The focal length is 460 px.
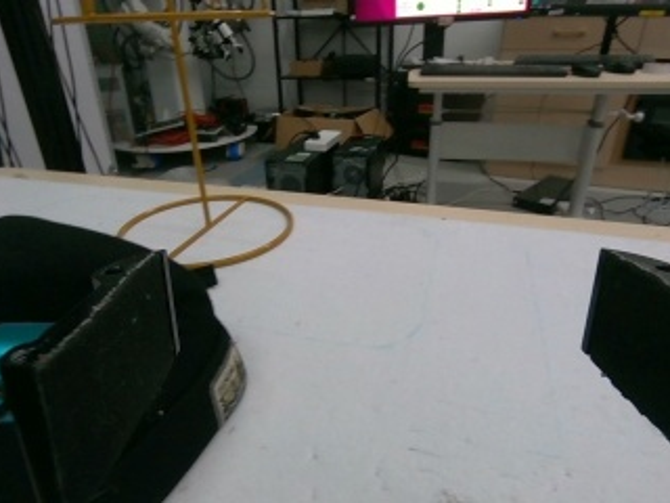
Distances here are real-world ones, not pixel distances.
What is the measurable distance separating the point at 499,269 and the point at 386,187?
6.725 feet

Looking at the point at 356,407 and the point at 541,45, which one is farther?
the point at 541,45

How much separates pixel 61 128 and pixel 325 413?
4.708ft

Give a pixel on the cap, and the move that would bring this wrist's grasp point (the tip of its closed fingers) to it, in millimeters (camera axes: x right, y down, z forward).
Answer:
(3, 273), offset (-129, 2, 52)

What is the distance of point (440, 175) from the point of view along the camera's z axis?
8.563 feet

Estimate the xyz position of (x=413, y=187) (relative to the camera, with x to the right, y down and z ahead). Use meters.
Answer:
(0.392, -0.319, 2.281)

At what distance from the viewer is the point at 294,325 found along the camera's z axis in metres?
0.286

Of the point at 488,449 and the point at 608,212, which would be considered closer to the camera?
the point at 488,449

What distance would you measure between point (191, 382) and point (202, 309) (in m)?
0.039

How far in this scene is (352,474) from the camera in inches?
7.57

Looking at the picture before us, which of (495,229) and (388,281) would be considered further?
(495,229)

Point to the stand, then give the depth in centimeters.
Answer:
(199, 225), 42.9 centimeters

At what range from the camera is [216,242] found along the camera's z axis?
0.397 meters

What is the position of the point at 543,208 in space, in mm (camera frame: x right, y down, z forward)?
(927, -191, 2027)

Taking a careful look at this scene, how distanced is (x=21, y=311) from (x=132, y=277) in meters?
0.124

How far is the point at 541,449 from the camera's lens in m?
0.202

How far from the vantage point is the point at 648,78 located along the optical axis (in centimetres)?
126.4

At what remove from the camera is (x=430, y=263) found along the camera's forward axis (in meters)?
0.356

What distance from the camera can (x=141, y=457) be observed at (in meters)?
0.169
